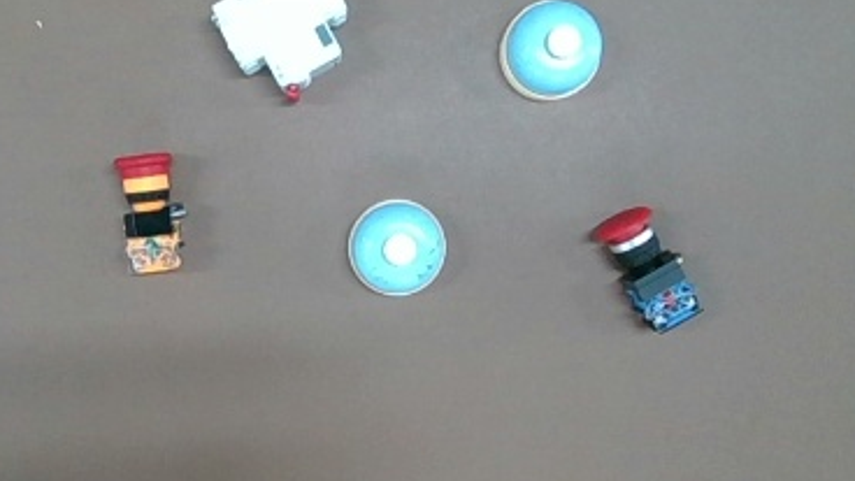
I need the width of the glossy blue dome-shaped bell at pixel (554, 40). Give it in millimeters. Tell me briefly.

roughly 62 millimetres

